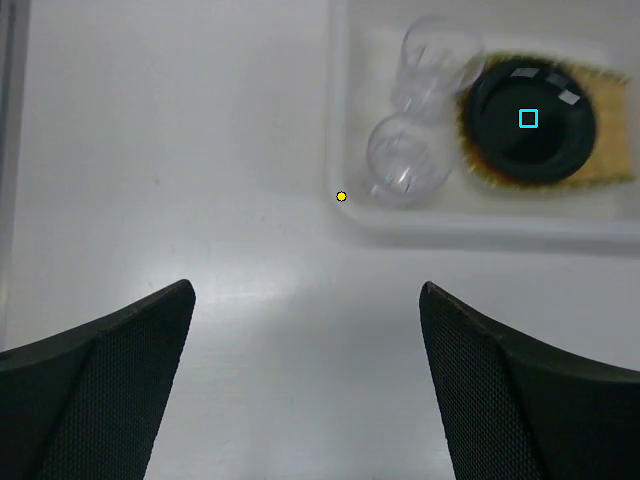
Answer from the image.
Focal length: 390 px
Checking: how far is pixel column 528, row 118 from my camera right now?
About 447mm.

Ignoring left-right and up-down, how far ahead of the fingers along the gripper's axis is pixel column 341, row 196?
About 162mm.

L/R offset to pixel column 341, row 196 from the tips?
23mm right.

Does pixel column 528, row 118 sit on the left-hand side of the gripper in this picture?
No.

